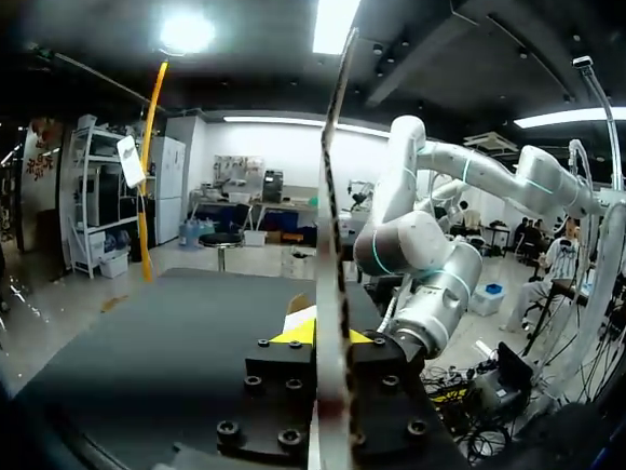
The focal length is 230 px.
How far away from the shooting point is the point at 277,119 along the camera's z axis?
4.417 meters

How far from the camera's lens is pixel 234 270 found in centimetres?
272.8

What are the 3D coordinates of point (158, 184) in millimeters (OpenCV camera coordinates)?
(-2698, -883, 3234)

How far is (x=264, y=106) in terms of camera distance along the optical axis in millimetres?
4177

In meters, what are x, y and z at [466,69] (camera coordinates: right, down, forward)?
(2.270, -2.510, 2.144)

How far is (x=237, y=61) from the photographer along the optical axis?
287.4cm

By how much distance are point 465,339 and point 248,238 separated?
354.4cm

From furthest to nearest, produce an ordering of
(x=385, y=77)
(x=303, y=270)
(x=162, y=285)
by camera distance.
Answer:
(x=385, y=77) > (x=303, y=270) > (x=162, y=285)

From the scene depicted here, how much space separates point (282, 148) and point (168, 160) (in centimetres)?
237.7

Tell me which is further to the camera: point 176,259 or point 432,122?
point 432,122

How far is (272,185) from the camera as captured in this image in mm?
4340

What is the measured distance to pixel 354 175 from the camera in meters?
4.692

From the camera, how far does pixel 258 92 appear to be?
4.099 metres

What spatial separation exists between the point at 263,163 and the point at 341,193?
178.4 cm

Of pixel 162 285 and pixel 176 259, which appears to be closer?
pixel 162 285

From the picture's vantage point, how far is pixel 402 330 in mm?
281

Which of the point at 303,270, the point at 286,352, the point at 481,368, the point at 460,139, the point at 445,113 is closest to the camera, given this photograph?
the point at 286,352

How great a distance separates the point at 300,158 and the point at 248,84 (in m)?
2.003

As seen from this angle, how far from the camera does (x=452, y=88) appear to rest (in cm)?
284.0

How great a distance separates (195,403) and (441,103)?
529.1cm

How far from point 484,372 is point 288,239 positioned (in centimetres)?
377.7

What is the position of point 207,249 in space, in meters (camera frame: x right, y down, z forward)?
(-1.734, 0.226, 3.475)

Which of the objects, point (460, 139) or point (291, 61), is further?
point (460, 139)
